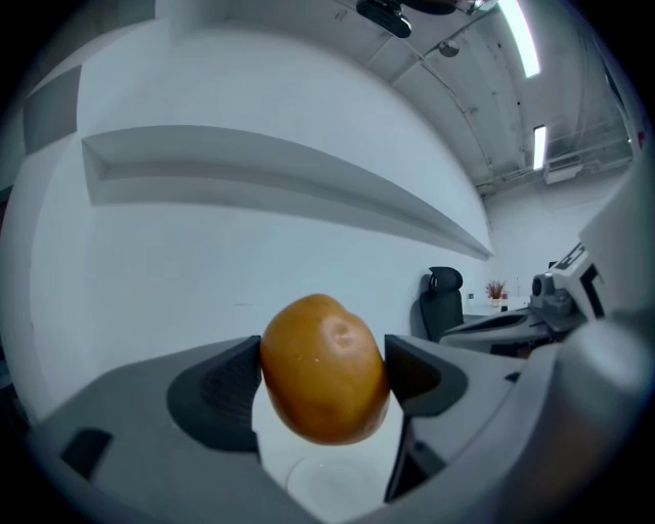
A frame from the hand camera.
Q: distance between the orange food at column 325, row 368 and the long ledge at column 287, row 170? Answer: 55.9 centimetres.
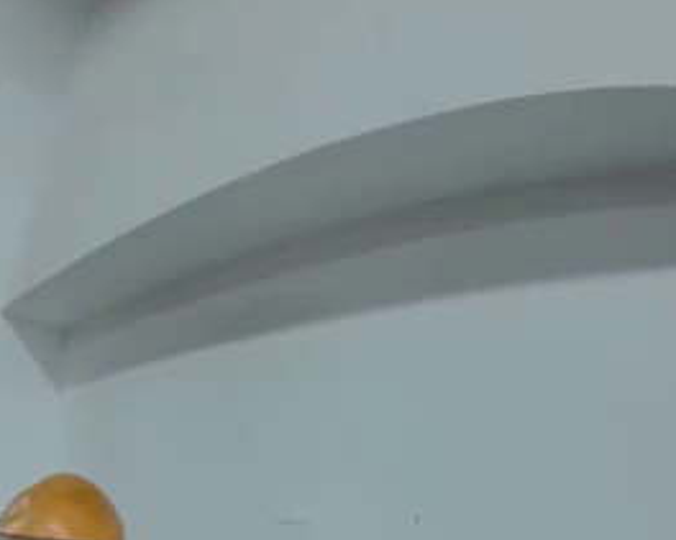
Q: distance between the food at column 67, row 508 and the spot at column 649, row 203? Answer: 68.2 centimetres.
